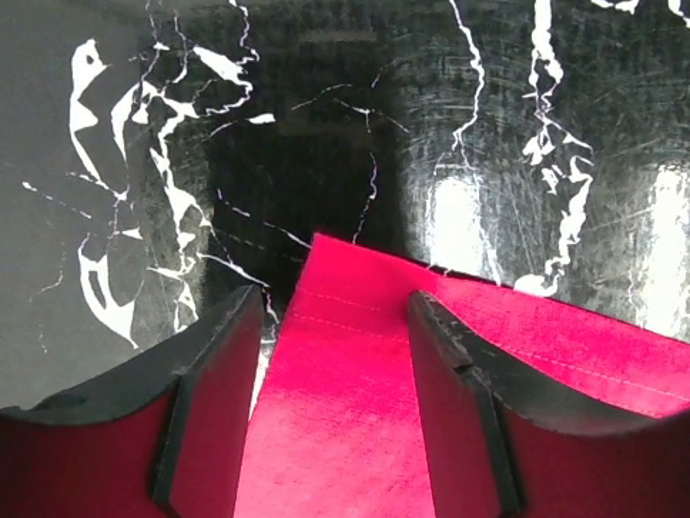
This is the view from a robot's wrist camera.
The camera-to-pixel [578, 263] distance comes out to 0.154 m.
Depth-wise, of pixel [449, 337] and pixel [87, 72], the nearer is pixel [449, 337].
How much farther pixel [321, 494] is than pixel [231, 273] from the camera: 0.023 m.
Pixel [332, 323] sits 0.157 m from the camera.
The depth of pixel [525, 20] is 0.134 m.
